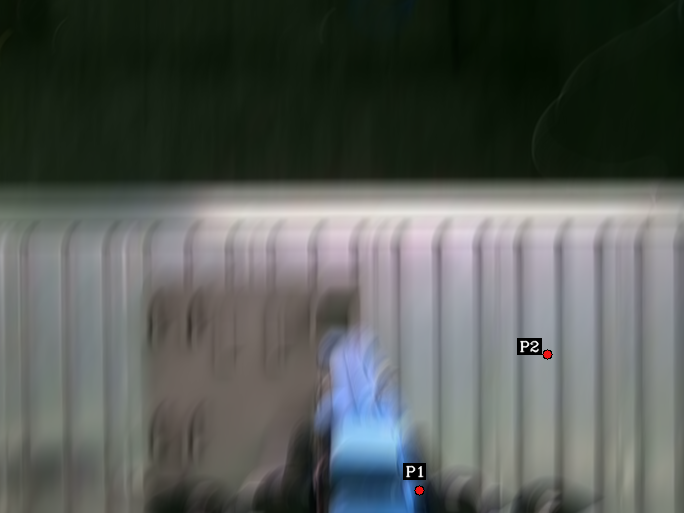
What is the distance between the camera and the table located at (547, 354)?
478 mm.
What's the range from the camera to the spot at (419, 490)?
115 mm.
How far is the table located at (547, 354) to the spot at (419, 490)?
409 mm.
